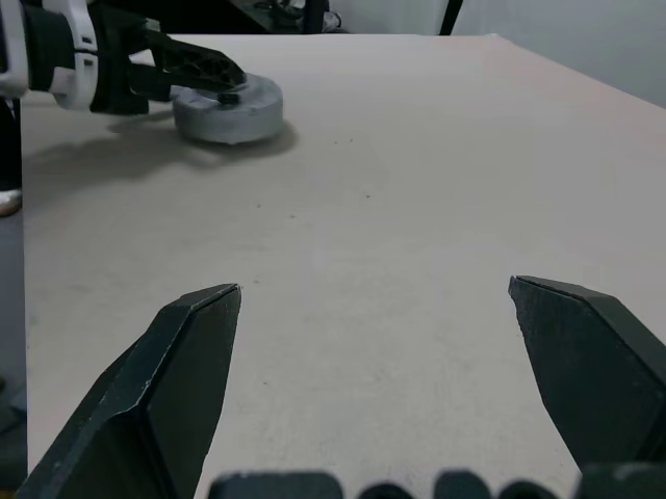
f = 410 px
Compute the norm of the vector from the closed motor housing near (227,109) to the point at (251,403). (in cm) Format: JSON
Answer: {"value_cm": 21.6}
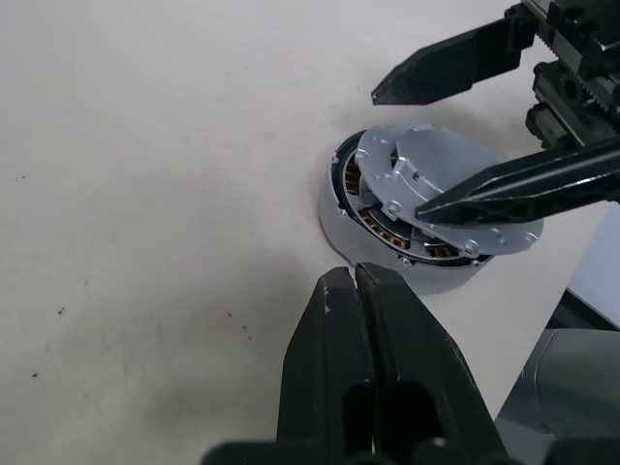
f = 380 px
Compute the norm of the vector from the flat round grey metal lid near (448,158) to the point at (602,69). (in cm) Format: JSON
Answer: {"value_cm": 6.0}
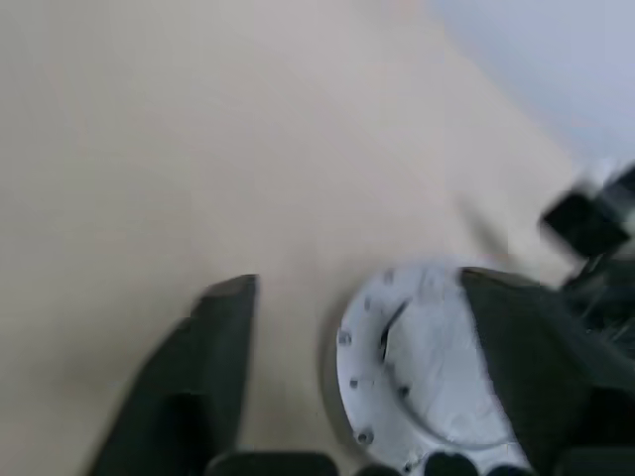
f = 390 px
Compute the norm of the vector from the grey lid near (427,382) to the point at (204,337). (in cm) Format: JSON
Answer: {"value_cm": 10.8}
